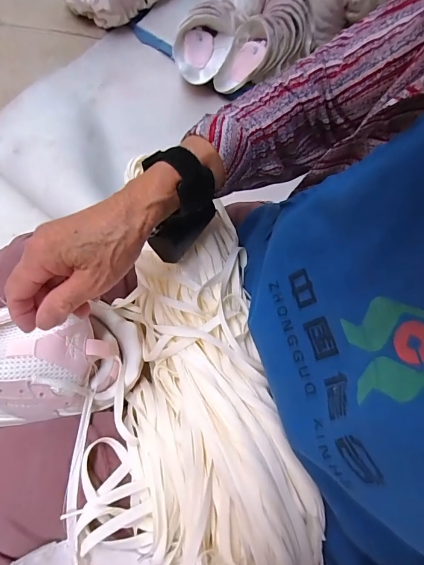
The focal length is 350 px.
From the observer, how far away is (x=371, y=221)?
9.29 inches

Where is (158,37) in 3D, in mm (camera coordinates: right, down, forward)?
(-180, -828, 1102)

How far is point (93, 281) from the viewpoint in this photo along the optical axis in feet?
0.81

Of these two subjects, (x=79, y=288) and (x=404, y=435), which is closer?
(x=404, y=435)

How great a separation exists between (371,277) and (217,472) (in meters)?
0.19

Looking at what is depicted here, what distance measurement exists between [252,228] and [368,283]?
18.6 centimetres

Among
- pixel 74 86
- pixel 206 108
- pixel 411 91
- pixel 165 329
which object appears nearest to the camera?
pixel 411 91

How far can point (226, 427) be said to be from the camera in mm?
296

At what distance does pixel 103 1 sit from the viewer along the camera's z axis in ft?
3.31

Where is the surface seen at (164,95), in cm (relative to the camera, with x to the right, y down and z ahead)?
(-15.1, -59.6, 105.6)

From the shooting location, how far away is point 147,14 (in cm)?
108.5

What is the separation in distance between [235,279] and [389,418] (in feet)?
0.58

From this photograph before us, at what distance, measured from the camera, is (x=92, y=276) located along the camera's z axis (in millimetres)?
244

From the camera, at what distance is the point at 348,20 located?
1073 millimetres

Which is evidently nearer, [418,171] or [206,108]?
[418,171]

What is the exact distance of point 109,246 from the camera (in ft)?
0.79

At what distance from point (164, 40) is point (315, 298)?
1201 mm

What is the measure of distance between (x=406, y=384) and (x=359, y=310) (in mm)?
56

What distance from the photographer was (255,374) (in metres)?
0.32

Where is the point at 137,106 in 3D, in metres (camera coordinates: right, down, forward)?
(-0.228, -0.535, 1.009)

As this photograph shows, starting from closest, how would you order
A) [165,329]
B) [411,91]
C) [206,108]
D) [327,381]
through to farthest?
[411,91]
[327,381]
[165,329]
[206,108]

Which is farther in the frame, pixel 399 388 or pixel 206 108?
pixel 206 108

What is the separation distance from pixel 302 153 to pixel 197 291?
0.545 ft
